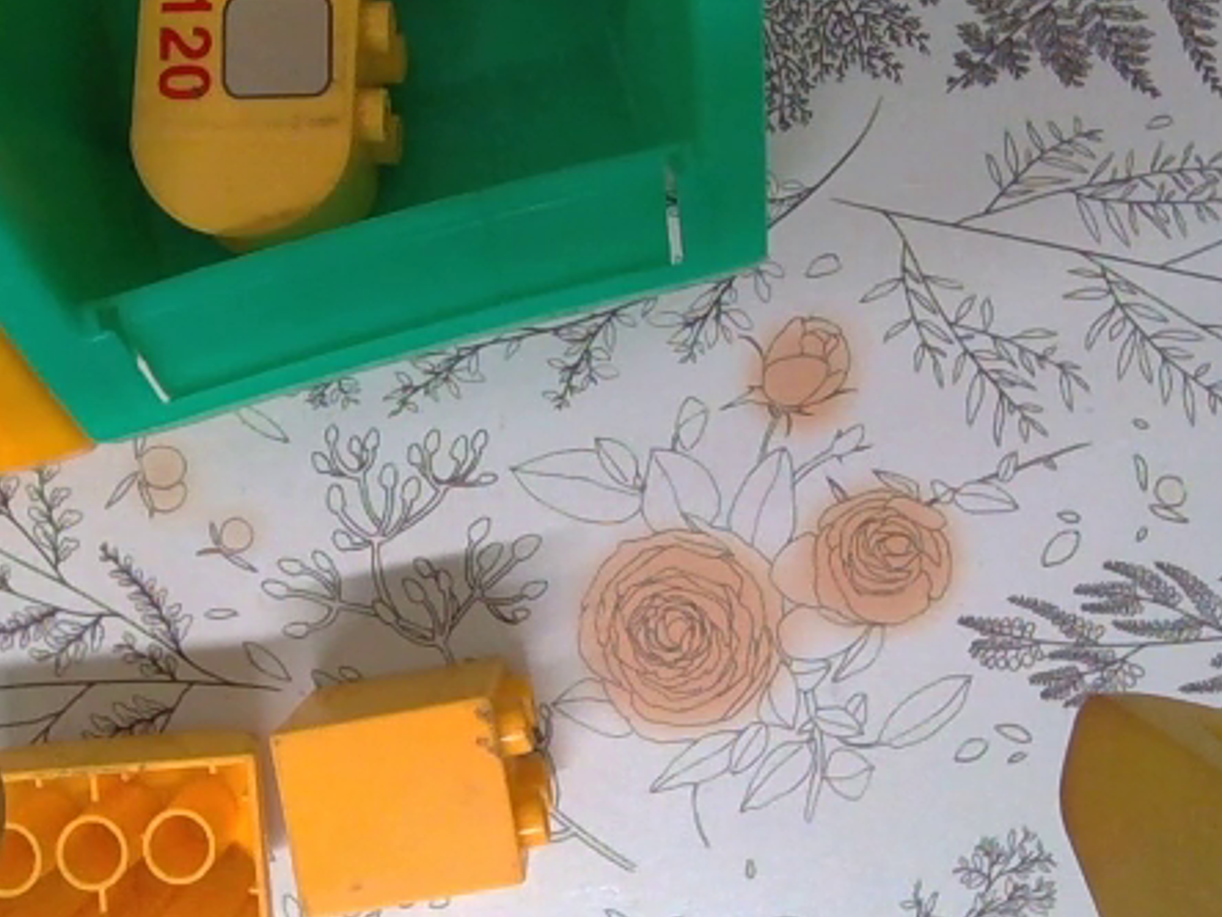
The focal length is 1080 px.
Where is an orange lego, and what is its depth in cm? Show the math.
Location: (416, 797)
Edge pixels: (285, 810), (542, 764)
Size in the image = sqrt((542 - 285)^2 + (810 - 764)^2) = 261 px
Actual size: about 4.7 cm
Distance = focal length * actual size / size in the image = 1080 * 4.7 / 261 = 19.4 cm
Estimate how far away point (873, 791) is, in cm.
20.5
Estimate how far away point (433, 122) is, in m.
0.21
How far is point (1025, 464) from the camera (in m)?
0.21
